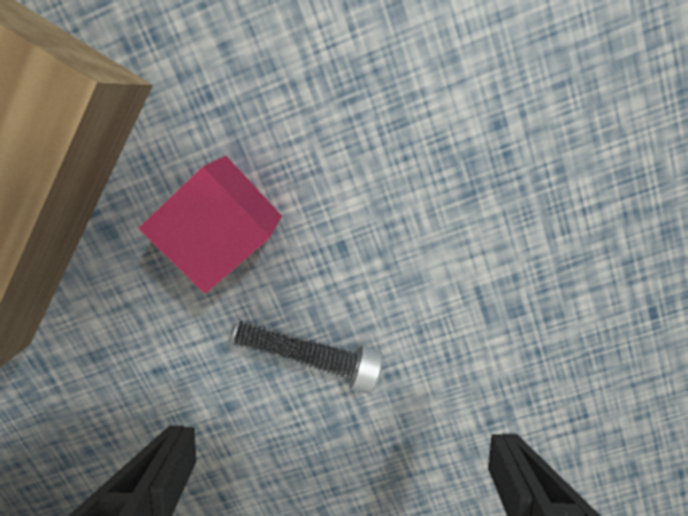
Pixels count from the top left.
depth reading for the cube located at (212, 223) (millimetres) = 114
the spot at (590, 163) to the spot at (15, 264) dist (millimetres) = 137
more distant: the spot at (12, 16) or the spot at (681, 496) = spot at (681, 496)
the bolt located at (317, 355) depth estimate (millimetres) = 138
